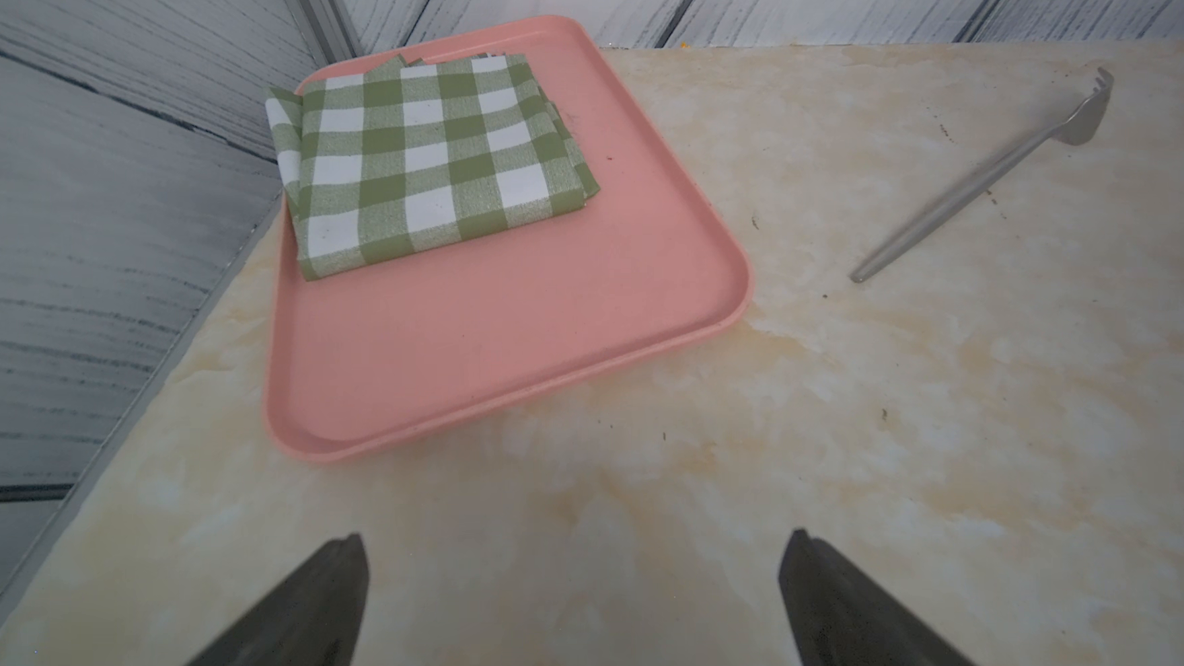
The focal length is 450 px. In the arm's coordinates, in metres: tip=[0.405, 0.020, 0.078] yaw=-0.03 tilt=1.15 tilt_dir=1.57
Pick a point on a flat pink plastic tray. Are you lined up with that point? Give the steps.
Flat pink plastic tray: at (527, 324)
Spot straight below the gripper: (568, 595)
Offset right in the picture ~ -0.016 m
Offset up in the picture ~ 0.098 m
Picture right, in the arm's axes = (cos(yaw), sin(yaw)) = (cos(-0.03), sin(-0.03)) = (1.000, -0.030)
Picture up, in the arm's axes = (-sin(yaw), cos(yaw)) = (0.030, 1.000)
Move = offset right * picture right + offset up * picture up = -0.016 * (1.000, -0.030) + 0.098 * (0.030, 1.000) = (-0.013, 0.098) m
Target = tip + move = (0.405, 0.020) + (-0.013, 0.098) = (0.392, 0.118) m
Length of the move = sqrt((-0.013)**2 + 0.098**2) = 0.099 m
Lined up (within 0.02 m)? 0.099 >= 0.02, so no
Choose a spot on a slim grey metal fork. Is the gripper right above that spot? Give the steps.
Slim grey metal fork: at (976, 183)
Spot straight below the gripper: (568, 595)
Offset right in the picture ~ 0.218 m
Offset up in the picture ~ 0.169 m
Picture right, in the arm's axes = (cos(yaw), sin(yaw)) = (cos(-0.03), sin(-0.03)) = (1.000, -0.030)
Picture up, in the arm's axes = (-sin(yaw), cos(yaw)) = (0.030, 1.000)
Move = offset right * picture right + offset up * picture up = 0.218 * (1.000, -0.030) + 0.169 * (0.030, 1.000) = (0.223, 0.162) m
Target = tip + move = (0.405, 0.020) + (0.223, 0.162) = (0.628, 0.182) m
Length of the move = sqrt(0.223**2 + 0.162**2) = 0.276 m
Lined up (within 0.02 m)? 0.276 >= 0.02, so no
